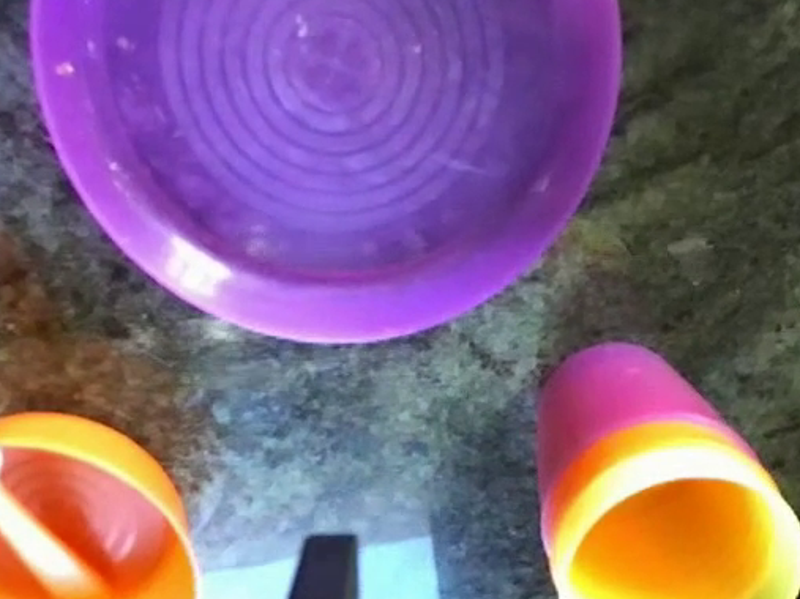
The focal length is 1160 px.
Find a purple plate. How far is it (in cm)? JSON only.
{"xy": [332, 48], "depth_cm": 38.2}
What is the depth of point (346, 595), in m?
0.139
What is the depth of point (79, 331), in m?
0.428
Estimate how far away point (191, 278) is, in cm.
40.3
